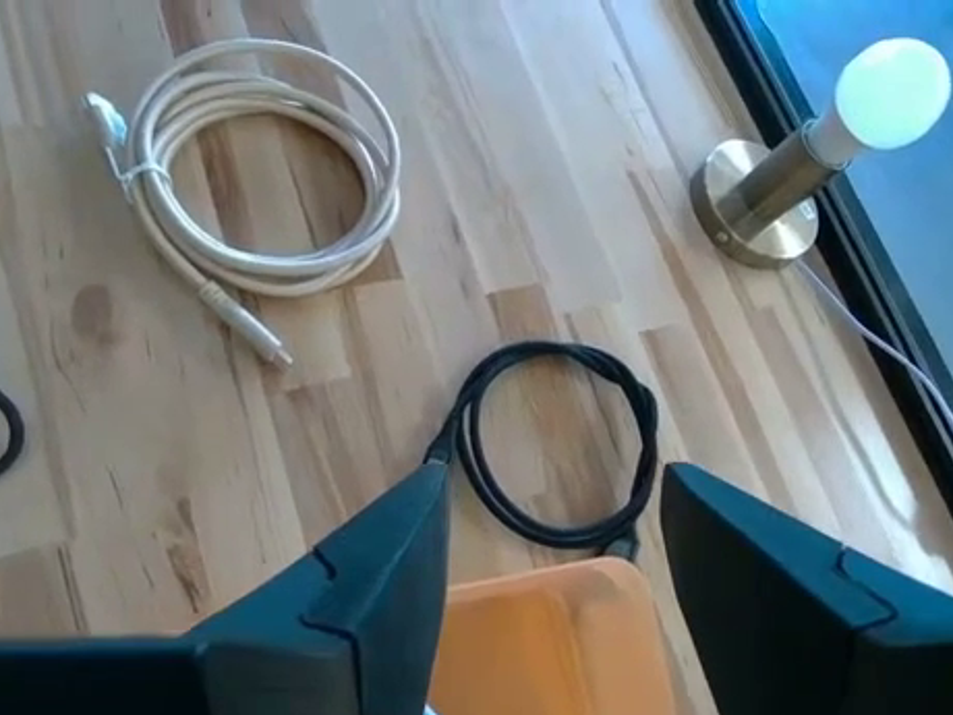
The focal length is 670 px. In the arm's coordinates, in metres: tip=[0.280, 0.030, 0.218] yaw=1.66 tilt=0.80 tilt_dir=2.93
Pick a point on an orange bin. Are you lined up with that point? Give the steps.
Orange bin: at (552, 670)
Spot straight below the gripper: (381, 594)
Offset right in the picture ≈ 0.087 m
Offset up in the picture ≈ -0.033 m
Picture right, in the arm's axes = (cos(yaw), sin(yaw)) = (cos(1.66), sin(1.66)) = (-0.089, 0.996)
Picture up, in the arm's axes = (-sin(yaw), cos(yaw)) = (-0.996, -0.089)
Move = offset right * picture right + offset up * picture up = 0.087 * (-0.089, 0.996) + (-0.033) * (-0.996, -0.089) = (0.025, 0.090) m
Target = tip + move = (0.280, 0.030) + (0.025, 0.090) = (0.305, 0.120) m
Distance to move = sqrt(0.025^2 + 0.090^2) = 0.093 m
Lined up (within 0.02 m)? 0.093 >= 0.02, so no
